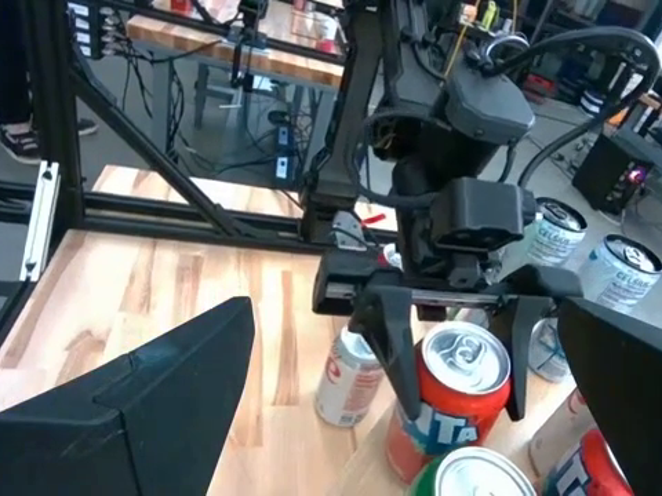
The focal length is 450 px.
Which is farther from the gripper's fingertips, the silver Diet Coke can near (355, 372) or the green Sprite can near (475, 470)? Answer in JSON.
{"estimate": "silver Diet Coke can"}

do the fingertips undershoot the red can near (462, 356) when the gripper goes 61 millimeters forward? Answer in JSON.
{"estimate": true}

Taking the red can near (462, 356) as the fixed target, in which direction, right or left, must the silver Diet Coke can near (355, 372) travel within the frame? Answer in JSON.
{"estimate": "right"}

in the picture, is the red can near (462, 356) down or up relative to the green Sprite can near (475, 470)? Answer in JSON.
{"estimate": "up"}

